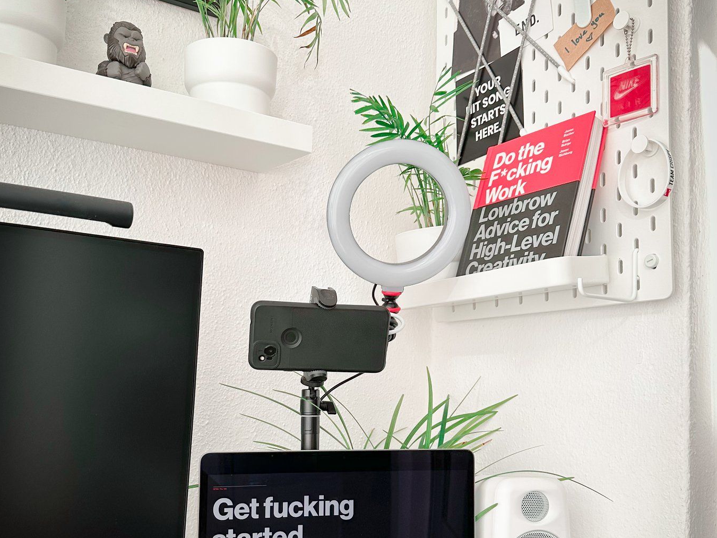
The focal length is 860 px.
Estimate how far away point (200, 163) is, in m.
1.031
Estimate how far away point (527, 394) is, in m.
1.079
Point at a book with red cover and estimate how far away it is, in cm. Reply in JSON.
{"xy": [535, 196], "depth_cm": 99.6}
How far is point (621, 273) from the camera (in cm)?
94.1
